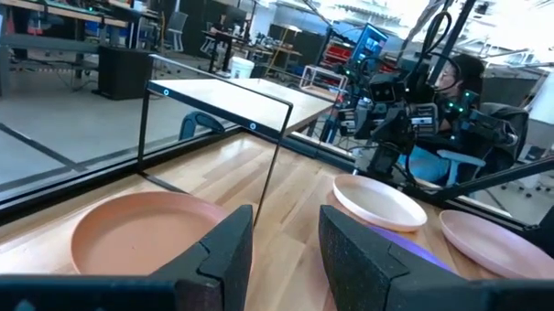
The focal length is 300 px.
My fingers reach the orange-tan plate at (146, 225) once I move 6 inches to the left, 5 inches down and 8 inches forward.
